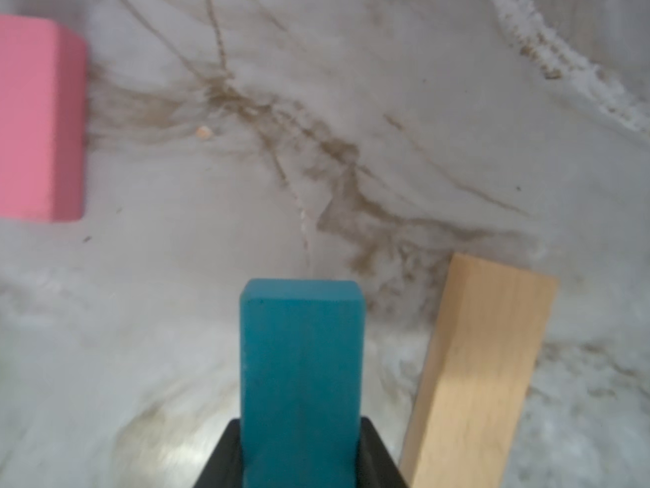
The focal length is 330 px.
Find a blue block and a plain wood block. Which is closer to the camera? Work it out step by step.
Blue block: at (302, 318), depth ≈ 7.7 cm
Plain wood block: at (497, 300), depth ≈ 10.9 cm
Compare the depths: 7.7 < 10.9
Closer to the camera: blue block
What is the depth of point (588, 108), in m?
0.114
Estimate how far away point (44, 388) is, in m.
0.134
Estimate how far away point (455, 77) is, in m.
0.115
